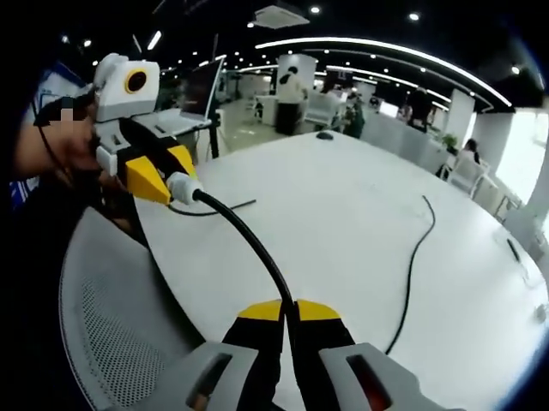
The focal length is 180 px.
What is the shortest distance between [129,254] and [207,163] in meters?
0.447

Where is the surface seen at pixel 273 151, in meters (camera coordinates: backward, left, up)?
(-0.720, 0.038, 0.251)

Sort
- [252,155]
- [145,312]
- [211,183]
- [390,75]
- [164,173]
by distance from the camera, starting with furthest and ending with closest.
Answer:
[390,75] > [252,155] > [211,183] > [145,312] > [164,173]

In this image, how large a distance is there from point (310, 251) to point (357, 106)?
106.03 inches

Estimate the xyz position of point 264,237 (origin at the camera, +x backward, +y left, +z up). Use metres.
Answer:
(-0.355, 0.035, -0.050)

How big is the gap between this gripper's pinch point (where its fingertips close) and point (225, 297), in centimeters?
16.8

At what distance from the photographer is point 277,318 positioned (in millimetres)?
78

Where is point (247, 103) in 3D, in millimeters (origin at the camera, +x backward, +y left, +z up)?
(-4526, 1017, 3194)

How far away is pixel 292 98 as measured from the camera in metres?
2.965

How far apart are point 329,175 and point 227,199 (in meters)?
0.347

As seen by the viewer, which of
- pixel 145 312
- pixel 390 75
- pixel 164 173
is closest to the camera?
pixel 164 173

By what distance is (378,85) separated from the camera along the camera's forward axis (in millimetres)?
2413

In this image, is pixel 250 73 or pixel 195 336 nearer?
pixel 195 336

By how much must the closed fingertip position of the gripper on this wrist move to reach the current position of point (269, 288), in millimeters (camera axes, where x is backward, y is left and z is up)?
(-143, 24, -59)

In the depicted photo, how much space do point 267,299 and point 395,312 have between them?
21.8 cm

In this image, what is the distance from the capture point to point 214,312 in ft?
0.738

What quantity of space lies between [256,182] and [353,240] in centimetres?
31.0

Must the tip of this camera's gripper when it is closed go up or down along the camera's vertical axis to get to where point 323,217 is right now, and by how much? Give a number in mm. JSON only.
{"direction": "up", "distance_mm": 49}

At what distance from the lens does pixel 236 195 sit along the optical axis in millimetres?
460

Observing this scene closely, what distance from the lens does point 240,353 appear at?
1.95 inches

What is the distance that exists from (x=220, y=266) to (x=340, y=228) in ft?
0.859

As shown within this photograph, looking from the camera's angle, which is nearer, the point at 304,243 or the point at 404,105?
the point at 304,243

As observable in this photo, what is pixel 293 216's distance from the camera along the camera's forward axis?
41.2 cm

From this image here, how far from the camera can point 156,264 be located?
0.917ft

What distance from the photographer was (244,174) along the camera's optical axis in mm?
555

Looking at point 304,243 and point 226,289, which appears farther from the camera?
point 304,243

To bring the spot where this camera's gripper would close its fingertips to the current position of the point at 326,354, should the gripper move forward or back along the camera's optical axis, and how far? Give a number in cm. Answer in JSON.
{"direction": "back", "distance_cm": 7.6}
